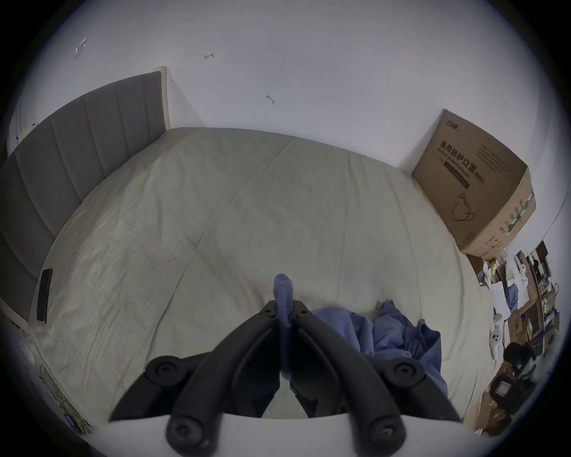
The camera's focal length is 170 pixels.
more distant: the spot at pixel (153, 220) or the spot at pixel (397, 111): the spot at pixel (397, 111)
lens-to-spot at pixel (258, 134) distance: 70.3 centimeters
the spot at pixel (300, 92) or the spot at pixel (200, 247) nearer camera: the spot at pixel (200, 247)
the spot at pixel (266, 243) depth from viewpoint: 32.0 centimeters
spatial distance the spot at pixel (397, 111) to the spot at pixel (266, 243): 92.3 centimeters
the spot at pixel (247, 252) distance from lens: 30.0 centimeters
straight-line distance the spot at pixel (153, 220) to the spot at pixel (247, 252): 23.3 centimeters
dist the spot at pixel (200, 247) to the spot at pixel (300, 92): 78.0 centimeters
